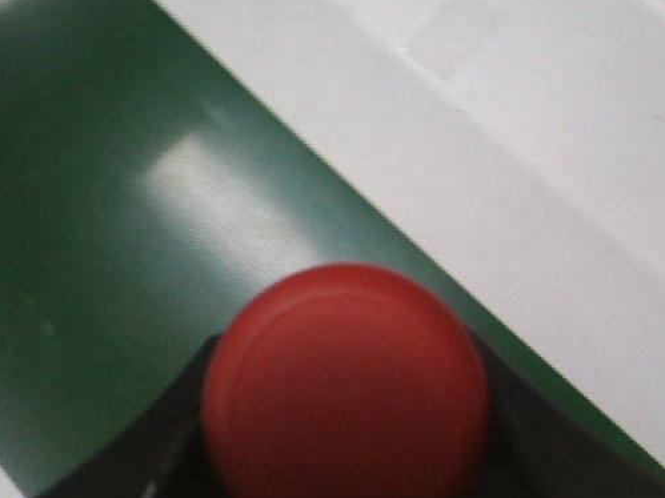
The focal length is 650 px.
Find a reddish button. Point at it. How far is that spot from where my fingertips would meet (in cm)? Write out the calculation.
Where the fingertips would meet: at (351, 383), depth ≈ 11.7 cm
Reddish button: at (345, 404), depth ≈ 7.9 cm
Forward = object depth - fingertip depth = 7.9 - 11.7 = -3.8 cm
Right of the fingertips ≈ -0.2 cm
Down from the fingertips ≈ -0.8 cm
Distance = √(forward² + right² + down²) = √((-3.8)² + (-0.2)² + (-0.8)²) = 3.9 cm
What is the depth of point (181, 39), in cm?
25.1
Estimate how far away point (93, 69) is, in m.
0.25
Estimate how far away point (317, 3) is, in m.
0.33
